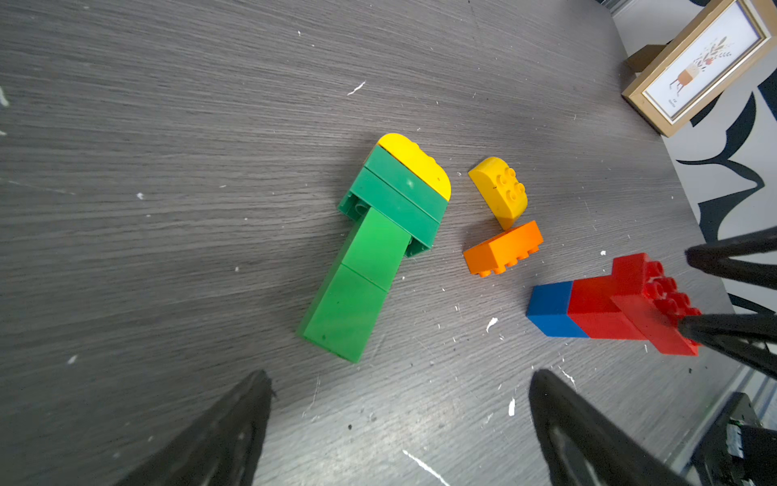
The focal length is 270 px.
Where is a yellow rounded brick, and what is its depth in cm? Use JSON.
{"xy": [497, 184], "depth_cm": 24.1}
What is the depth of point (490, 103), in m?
0.305
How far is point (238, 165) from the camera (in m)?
0.166
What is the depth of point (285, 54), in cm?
20.1
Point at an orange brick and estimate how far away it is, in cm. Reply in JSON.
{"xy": [497, 254], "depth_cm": 20.3}
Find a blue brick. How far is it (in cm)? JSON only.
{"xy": [548, 304], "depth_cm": 23.2}
